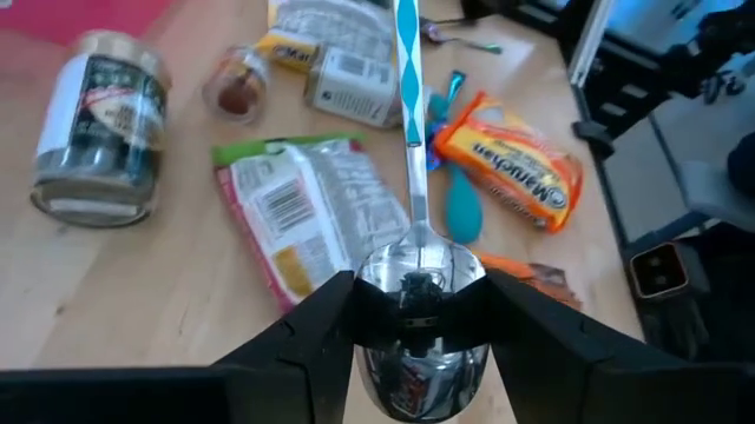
(1) What distance is the jar from the camera at (mm)?
Solution: 199
(2) Can you tell how far the orange noodle pack is from the camera (mm)?
Solution: 339
(3) What is the true length of the jar, not its size in pixels (mm)?
Solution: 123
